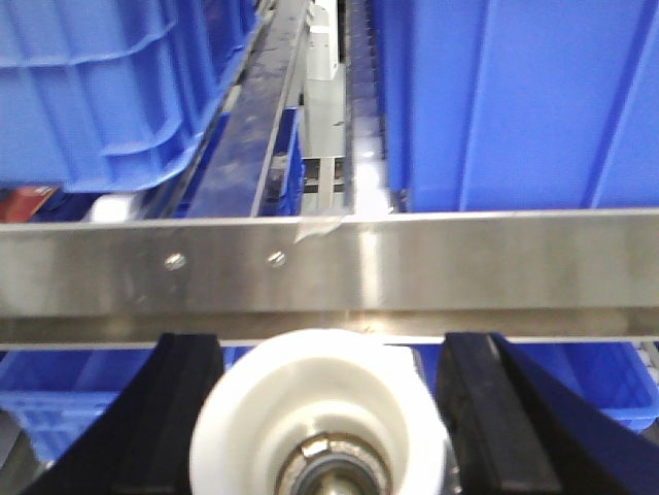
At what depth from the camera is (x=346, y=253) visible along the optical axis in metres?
0.285

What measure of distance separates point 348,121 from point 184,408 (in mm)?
357

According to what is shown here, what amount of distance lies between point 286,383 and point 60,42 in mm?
258

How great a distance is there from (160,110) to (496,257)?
0.741ft

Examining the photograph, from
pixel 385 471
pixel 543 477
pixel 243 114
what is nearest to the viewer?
pixel 543 477

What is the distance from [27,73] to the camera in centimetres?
28.7

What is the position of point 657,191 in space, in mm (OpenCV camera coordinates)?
(174, -21, 272)

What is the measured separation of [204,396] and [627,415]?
0.756m

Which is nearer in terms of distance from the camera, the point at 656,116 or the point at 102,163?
the point at 656,116

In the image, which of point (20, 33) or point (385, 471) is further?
point (20, 33)

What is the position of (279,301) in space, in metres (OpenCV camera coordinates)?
(-0.029, 0.042, 0.304)

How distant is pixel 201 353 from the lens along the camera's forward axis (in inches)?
3.85

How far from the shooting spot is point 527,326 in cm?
31.7

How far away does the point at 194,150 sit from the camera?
1.167 feet

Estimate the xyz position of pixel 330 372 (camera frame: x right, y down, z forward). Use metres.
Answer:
(0.000, 0.029, 0.104)

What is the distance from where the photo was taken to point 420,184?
0.908 ft

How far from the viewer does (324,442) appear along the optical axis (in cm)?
10.3

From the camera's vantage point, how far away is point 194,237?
0.913ft

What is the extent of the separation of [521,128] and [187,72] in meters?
0.225

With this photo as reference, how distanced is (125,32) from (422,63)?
0.164 meters

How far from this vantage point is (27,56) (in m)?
0.281

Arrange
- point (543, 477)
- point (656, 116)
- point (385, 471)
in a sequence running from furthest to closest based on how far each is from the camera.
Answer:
1. point (656, 116)
2. point (385, 471)
3. point (543, 477)

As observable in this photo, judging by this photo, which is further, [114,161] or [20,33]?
[114,161]
